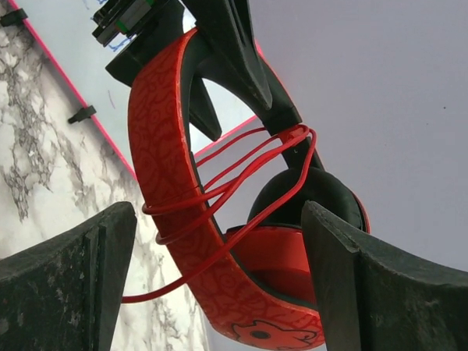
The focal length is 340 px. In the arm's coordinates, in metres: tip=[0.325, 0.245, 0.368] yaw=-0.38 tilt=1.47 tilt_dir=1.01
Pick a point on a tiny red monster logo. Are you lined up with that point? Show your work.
Tiny red monster logo: at (260, 335)
Where the gripper would land if lowered straight down: left of the image
Gap right in the image ~ 0.044 m
Gap up in the image ~ -0.049 m
Image right, in the arm's axes = (cos(yaw), sin(yaw)) = (cos(-0.38), sin(-0.38)) = (0.929, -0.371)
Image up, in the arm's axes = (-sin(yaw), cos(yaw)) = (0.371, 0.929)
Move = gap right * image right + gap up * image up = 0.044 * (0.929, -0.371) + (-0.049) * (0.371, 0.929) = (0.023, -0.062) m
Goal = tip + move = (0.325, 0.245) + (0.023, -0.062) = (0.348, 0.183) m
Length of the move = sqrt(0.023**2 + (-0.062)**2) = 0.066 m
Lined up (within 0.02 m)? 0.066 >= 0.02, so no
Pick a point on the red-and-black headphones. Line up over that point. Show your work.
Red-and-black headphones: at (248, 278)
Where the gripper would land if lowered straight down: left of the image
Gap right in the image ~ 0.015 m
Gap up in the image ~ -0.027 m
Image right, in the arm's axes = (cos(yaw), sin(yaw)) = (cos(-0.38), sin(-0.38)) = (0.929, -0.371)
Image up, in the arm's axes = (-sin(yaw), cos(yaw)) = (0.371, 0.929)
Move = gap right * image right + gap up * image up = 0.015 * (0.929, -0.371) + (-0.027) * (0.371, 0.929) = (0.004, -0.031) m
Goal = tip + move = (0.325, 0.245) + (0.004, -0.031) = (0.329, 0.214) m
Length of the move = sqrt(0.004**2 + (-0.031)**2) = 0.031 m
Lined up before moving (within 0.02 m)? 0.031 >= 0.02, so no
